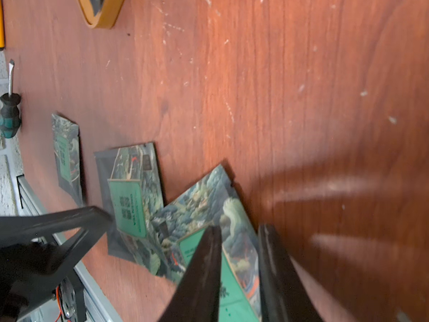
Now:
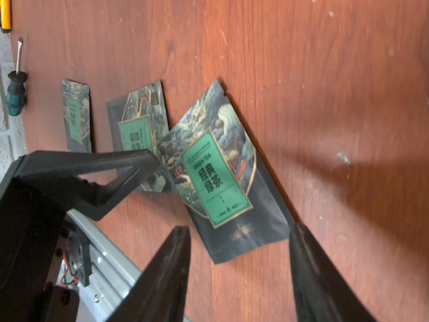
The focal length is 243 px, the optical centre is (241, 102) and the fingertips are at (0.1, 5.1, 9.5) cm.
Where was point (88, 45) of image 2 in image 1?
[75, 82]
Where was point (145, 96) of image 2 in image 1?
[136, 156]
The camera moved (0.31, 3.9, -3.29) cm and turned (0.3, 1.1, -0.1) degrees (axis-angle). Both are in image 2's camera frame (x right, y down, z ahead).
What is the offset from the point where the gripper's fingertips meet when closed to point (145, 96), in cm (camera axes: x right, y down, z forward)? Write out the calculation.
Same point in image 1: (136, 156)
Lens distortion: small
Without the rotation = (136, 156) rotated by (-0.3, -1.1, 0.1) degrees = (130, 158)
Shift in y = 158 - 96 = 62 px
Pixels from centre = 158 - 102 = 56 px
Depth = (focal length × move down - pixels from centre × move ahead) / shift = (243 × 3.9 - 56 × (-3.29)) / 62 = (947.7 - (-184.24)) / 62 = 1131.94 / 62 = 18.3 cm
Right of the camera = (x - centre x) × depth / focal length = (145 - 241) × 18.3 / 243 = -7.2 cm
Down from the camera = (y - centre y) × depth / focal length = (96 - 102) × 18.3 / 243 = -0.5 cm
Offset = (right, down, depth) - fingertips = (-7.2, -0.5, 18.3) - (0.1, 5.1, 9.5) = (-7.3, -5.6, 8.8) cm
Between the fingers? no
